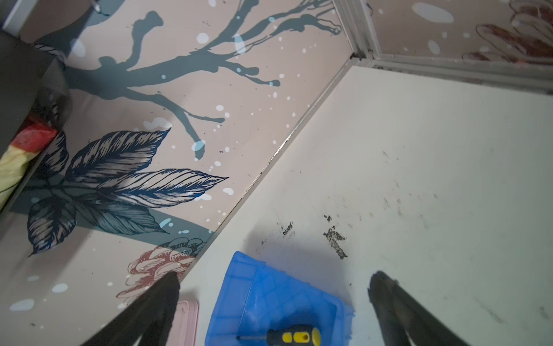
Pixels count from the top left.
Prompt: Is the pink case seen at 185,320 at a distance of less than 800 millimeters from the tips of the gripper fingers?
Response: Yes.

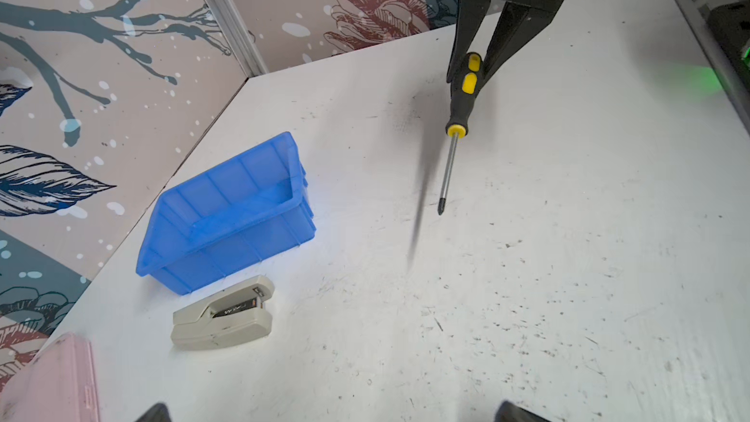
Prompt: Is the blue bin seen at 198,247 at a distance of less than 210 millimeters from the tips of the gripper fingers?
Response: No.

